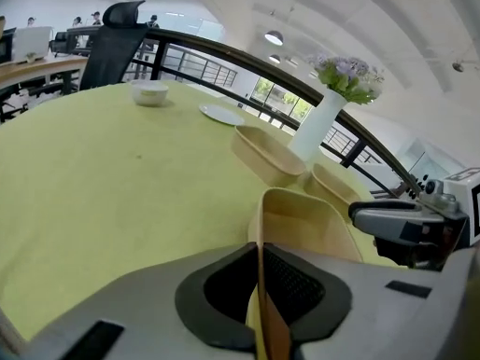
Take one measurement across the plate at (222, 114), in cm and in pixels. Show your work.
True span ~ 14.5 cm
Edges: (200, 106), (243, 123)
Apparent span = sqrt((243 - 200)**2 + (123 - 106)**2) = 46 px
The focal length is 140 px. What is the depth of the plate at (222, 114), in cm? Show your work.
Distance from the camera = focal length * true span / apparent span = 140 * 14.5 / 46 = 44.1 cm
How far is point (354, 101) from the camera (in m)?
0.34
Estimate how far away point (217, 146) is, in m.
0.28
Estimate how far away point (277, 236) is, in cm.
15.1
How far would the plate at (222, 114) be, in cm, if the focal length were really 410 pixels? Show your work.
Distance from the camera = focal length * true span / apparent span = 410 * 14.5 / 46 = 129.2 cm
